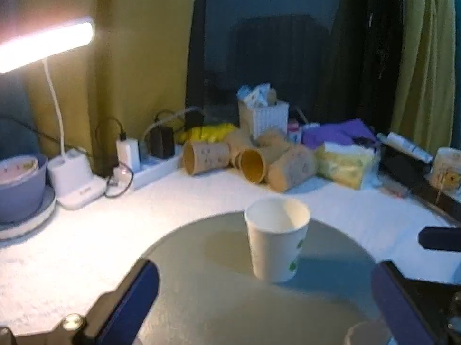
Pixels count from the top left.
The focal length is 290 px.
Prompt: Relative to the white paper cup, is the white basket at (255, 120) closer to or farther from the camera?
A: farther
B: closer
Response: A

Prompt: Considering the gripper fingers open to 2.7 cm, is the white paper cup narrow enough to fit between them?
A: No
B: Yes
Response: A

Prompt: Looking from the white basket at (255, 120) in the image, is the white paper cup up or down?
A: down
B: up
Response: A

